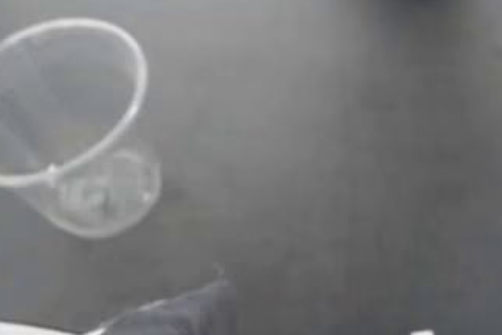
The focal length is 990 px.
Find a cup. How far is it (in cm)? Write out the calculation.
Position in the image: (51, 124)
Opposite edges: (34, 25), (58, 228)
Apparent size = √((58 − 34)² + (228 − 25)²) = 204 px
Actual size ≈ 9.2 cm
Depth = focal length × actual size ÷ apparent size = 990 × 9.2 ÷ 204 = 44.6 cm
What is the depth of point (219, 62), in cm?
50.9
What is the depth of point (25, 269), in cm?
46.0
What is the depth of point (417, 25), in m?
0.500
